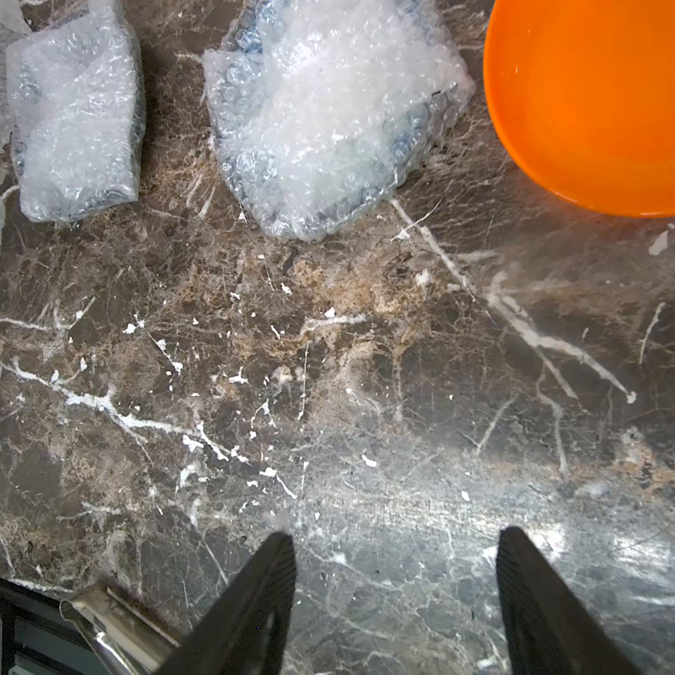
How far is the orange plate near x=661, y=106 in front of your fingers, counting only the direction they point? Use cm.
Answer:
13.8
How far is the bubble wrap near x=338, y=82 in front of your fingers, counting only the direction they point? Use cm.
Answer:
16.3
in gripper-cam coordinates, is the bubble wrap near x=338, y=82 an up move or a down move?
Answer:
up
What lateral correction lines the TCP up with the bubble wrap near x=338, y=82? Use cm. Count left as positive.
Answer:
+3.0
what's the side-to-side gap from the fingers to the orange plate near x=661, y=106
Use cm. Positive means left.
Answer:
-12.1
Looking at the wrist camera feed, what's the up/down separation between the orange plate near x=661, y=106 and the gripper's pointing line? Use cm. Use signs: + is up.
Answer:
+9.8
